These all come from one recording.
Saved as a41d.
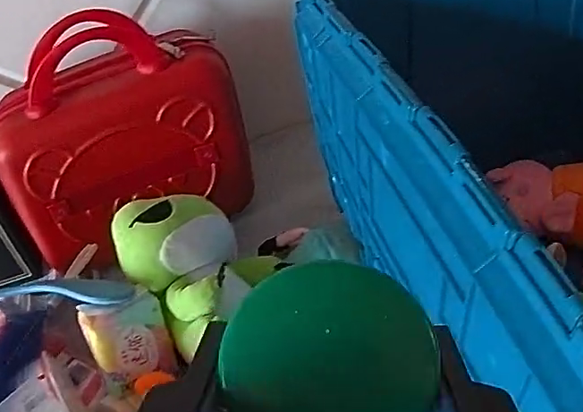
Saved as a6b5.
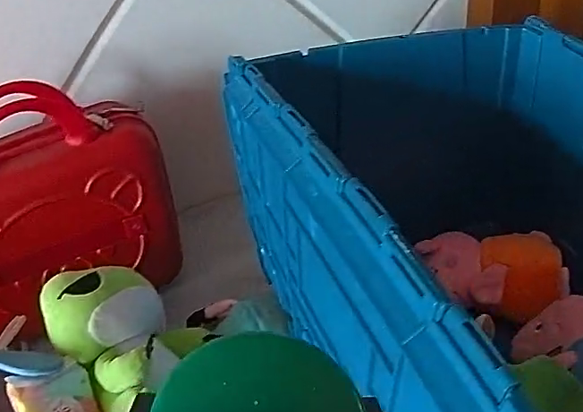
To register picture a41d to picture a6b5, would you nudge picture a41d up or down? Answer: down
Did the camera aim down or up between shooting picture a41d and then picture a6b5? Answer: up
